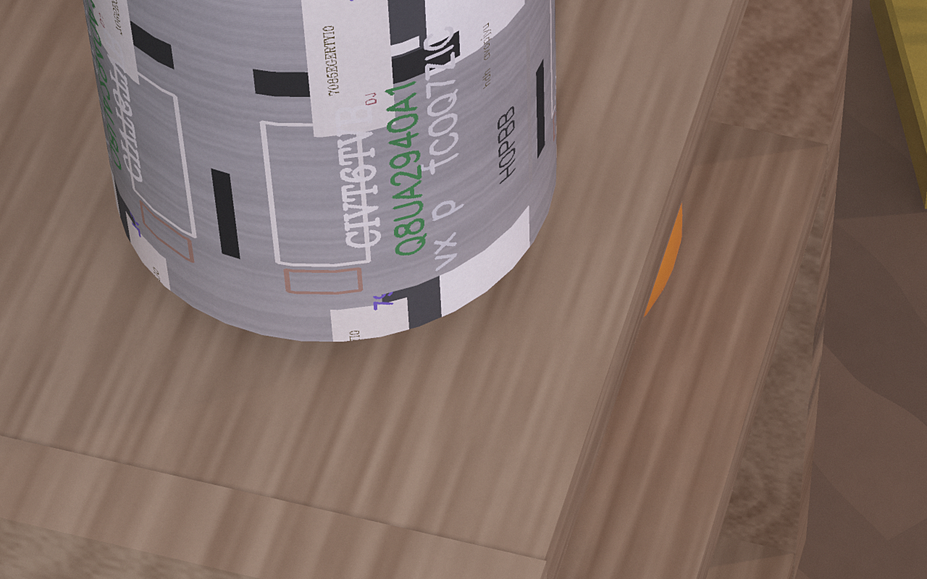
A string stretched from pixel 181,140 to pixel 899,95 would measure 644 mm.
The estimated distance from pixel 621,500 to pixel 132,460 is 253 mm.
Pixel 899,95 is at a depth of 1236 mm.
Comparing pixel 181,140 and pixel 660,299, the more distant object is pixel 660,299.
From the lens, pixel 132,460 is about 652 mm away.
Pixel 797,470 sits 1075 mm from the camera.
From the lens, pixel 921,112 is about 1209 mm away.
